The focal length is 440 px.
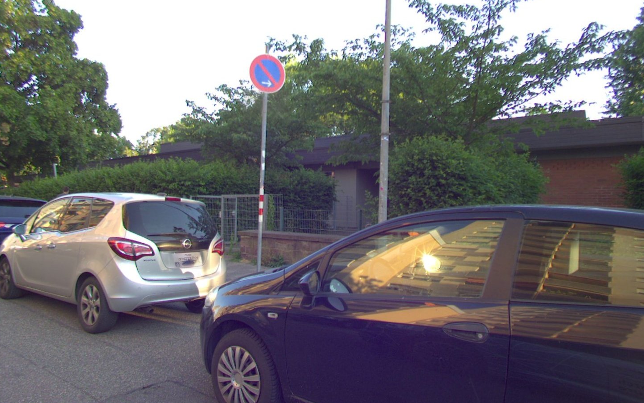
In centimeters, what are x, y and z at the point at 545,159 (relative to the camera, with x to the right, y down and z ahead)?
(787, -147, 1617)

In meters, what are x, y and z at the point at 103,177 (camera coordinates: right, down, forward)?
(-7.60, -0.80, 14.93)

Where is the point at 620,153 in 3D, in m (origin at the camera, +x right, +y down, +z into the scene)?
(9.60, -1.52, 14.94)

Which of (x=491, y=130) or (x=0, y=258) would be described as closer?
(x=0, y=258)

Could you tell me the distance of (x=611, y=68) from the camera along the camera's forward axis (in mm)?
10533

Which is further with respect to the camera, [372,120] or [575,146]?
[575,146]

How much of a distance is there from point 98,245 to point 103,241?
9cm

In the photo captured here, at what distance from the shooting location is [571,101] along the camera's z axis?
1077 cm

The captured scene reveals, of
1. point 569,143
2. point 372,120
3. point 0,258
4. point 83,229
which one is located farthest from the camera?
point 569,143

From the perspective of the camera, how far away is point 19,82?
79.9 feet

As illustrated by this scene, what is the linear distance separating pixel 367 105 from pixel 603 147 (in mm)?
8769

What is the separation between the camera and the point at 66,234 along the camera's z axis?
17.4 feet

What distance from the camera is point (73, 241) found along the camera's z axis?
5142mm

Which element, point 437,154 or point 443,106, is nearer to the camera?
point 437,154

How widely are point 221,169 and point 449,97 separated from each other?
7.09 m

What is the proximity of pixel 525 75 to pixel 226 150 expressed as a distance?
379 inches

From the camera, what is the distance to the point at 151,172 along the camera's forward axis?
1309 cm

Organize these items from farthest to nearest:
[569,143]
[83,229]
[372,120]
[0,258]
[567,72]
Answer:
[569,143] → [372,120] → [567,72] → [0,258] → [83,229]

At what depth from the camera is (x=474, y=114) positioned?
1063 centimetres

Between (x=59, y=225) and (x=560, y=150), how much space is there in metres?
15.7

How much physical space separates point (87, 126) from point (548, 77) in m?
21.0

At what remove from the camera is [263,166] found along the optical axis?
1546cm

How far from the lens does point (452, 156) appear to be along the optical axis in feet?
26.1
